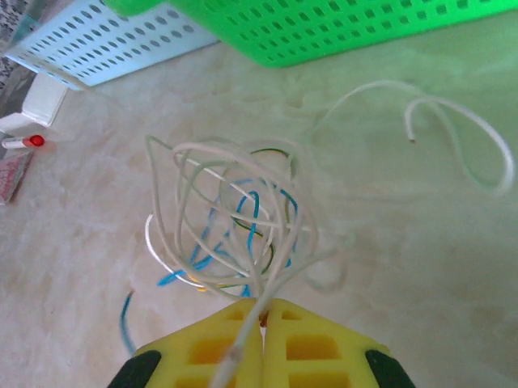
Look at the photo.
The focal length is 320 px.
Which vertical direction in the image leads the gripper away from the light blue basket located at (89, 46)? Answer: down
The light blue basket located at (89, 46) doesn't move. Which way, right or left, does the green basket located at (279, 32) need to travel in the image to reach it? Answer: left
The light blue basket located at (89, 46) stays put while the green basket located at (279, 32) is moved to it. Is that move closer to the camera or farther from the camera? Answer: farther
